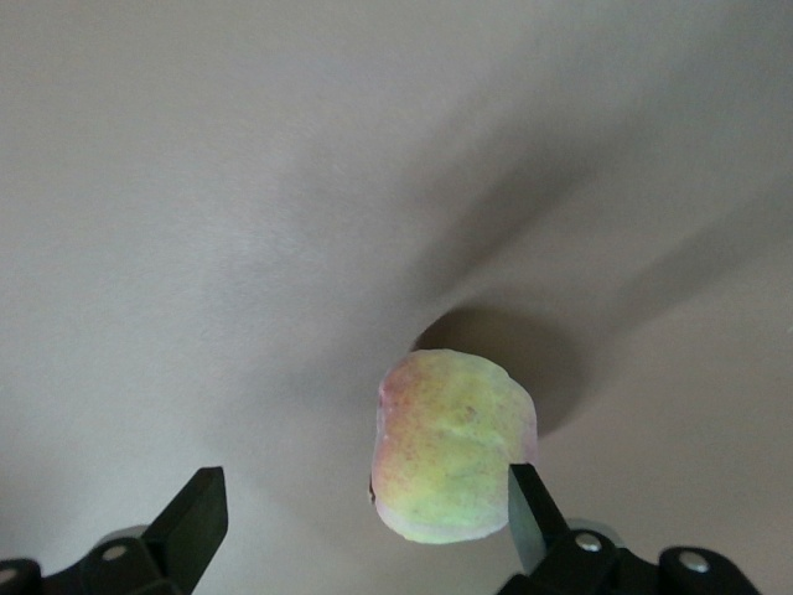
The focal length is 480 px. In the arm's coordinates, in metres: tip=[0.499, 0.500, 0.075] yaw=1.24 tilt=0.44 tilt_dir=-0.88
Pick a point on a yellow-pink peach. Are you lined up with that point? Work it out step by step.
Yellow-pink peach: at (452, 462)
Where the gripper would land: (381, 438)
Error right in the picture ≈ 0.028 m
Error up in the picture ≈ 0.000 m
Picture right, in the arm's axes = (cos(yaw), sin(yaw)) = (cos(1.24), sin(1.24)) = (0.325, 0.946)
Picture up, in the arm's axes = (-sin(yaw), cos(yaw)) = (-0.946, 0.325)
Move = error right × picture right + error up × picture up = 0.028 × (0.325, 0.946) + 0.000 × (-0.946, 0.325) = (0.009, 0.026) m
Goal = tip + move = (0.499, 0.500) + (0.009, 0.026) = (0.508, 0.526) m
Length of the move = √(0.009² + 0.026²) = 0.028 m
Lined up (within 0.02 m)? 0.028 ≥ 0.02, so no
